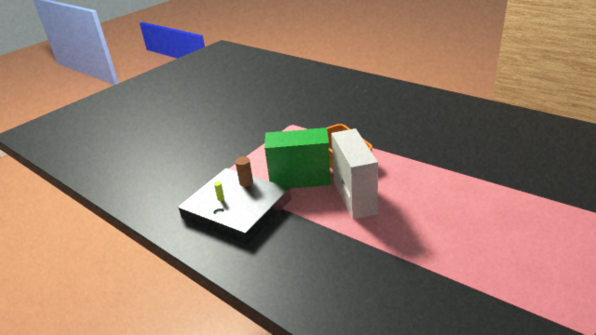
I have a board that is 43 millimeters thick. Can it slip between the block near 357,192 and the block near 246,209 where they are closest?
yes
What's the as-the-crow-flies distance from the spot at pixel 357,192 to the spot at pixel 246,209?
177 millimeters
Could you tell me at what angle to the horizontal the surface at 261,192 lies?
0 degrees
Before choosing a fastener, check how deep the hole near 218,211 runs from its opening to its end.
6 millimeters
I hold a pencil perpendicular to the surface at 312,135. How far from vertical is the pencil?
0 degrees
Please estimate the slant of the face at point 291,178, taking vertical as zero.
0 degrees
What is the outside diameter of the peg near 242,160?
25 millimeters
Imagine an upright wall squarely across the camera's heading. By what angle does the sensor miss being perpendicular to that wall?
56 degrees
